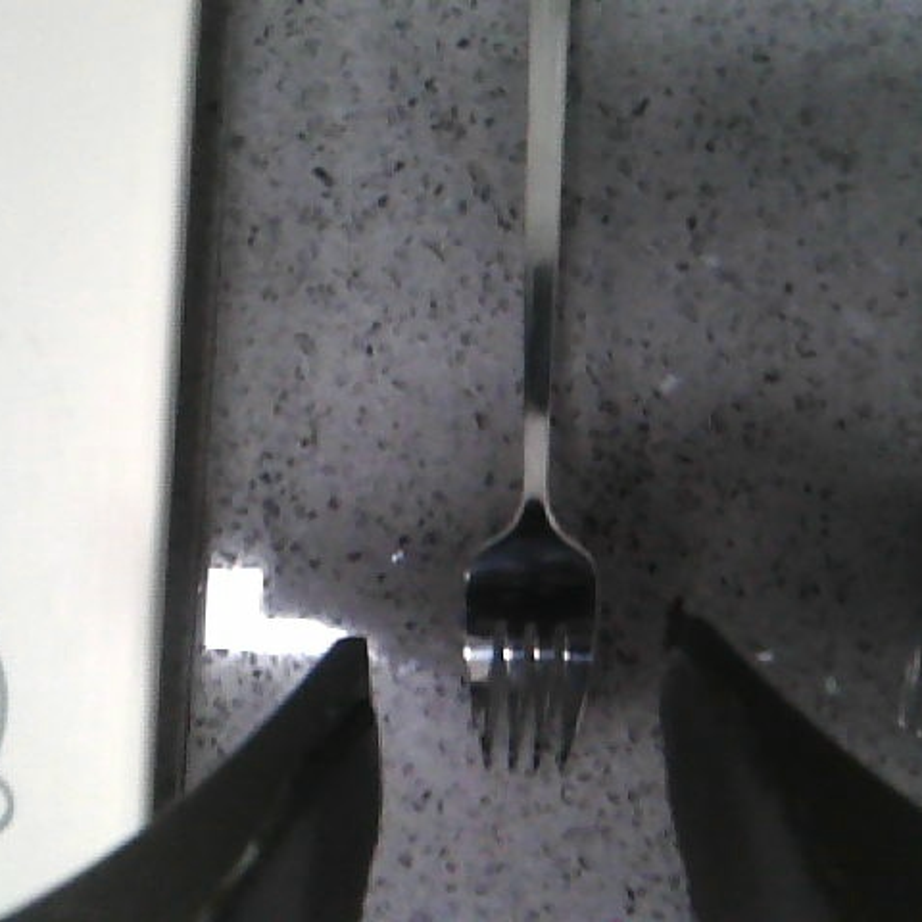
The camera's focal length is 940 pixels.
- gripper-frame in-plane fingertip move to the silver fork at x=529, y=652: Right 0.1 inches; down 1.0 inches.
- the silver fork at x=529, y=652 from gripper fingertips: 2.2 inches.
